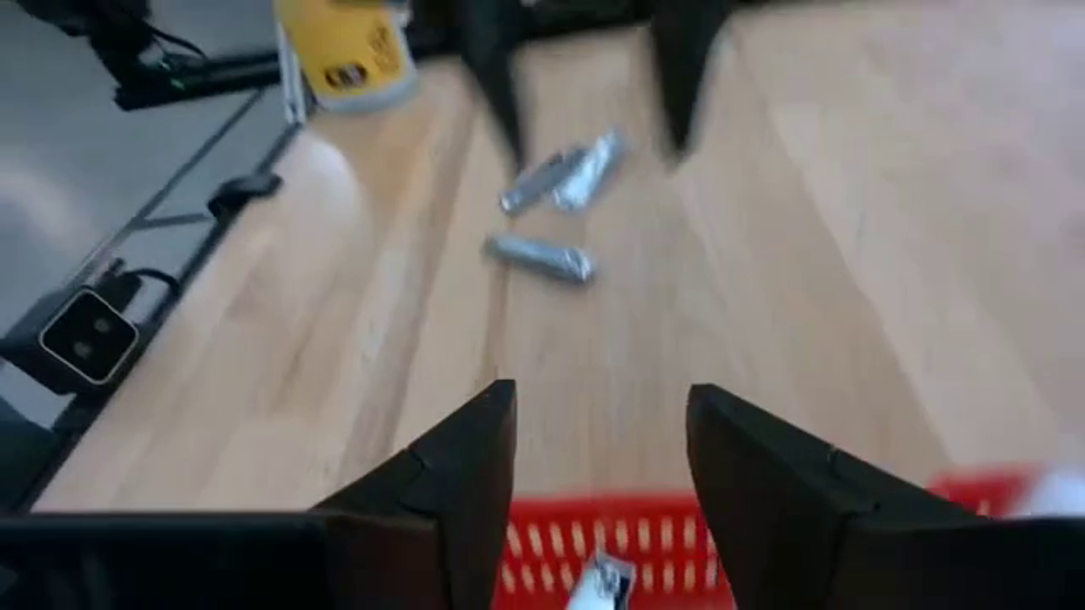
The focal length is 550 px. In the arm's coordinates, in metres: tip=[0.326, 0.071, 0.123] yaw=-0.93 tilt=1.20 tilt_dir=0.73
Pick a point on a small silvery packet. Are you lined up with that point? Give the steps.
Small silvery packet: at (582, 185)
Spot straight below the gripper: (642, 593)
Error right in the image: about -0.008 m
Error up in the image: about 0.265 m
Image right, in the arm's axes = (cos(yaw), sin(yaw)) = (cos(-0.93), sin(-0.93)) = (0.598, -0.802)
Image up, in the arm's axes = (-sin(yaw), cos(yaw)) = (0.802, 0.598)
Move = error right * image right + error up * image up = -0.008 * (0.598, -0.802) + 0.265 * (0.802, 0.598) = (0.208, 0.165) m
Goal = tip + move = (0.326, 0.071) + (0.208, 0.165) = (0.534, 0.236) m
Length of the move = sqrt(0.208^2 + 0.165^2) = 0.265 m
Lined up (within 0.02 m)? 0.265 >= 0.02, so no
